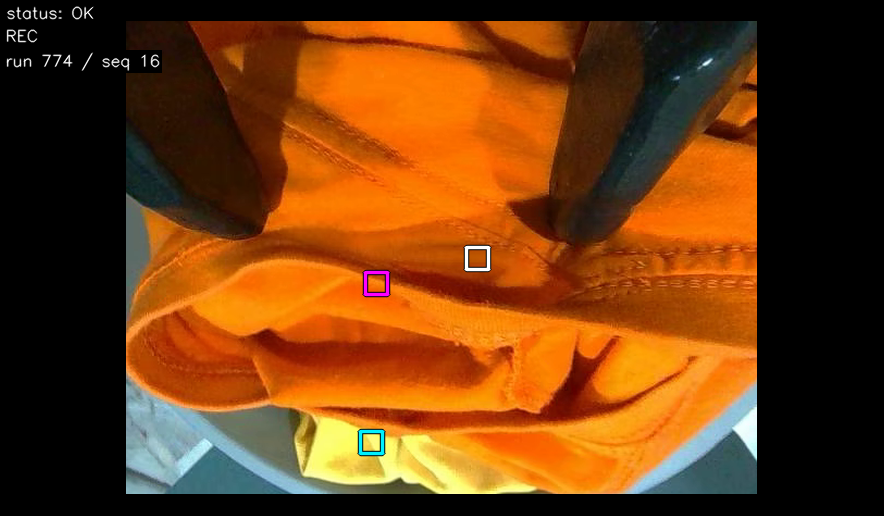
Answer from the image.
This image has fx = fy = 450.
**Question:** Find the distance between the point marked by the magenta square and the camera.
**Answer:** 95 mm

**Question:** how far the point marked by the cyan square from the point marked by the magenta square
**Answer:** 116 mm

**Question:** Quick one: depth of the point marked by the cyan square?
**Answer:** 184 mm

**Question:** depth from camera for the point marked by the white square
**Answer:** 99 mm

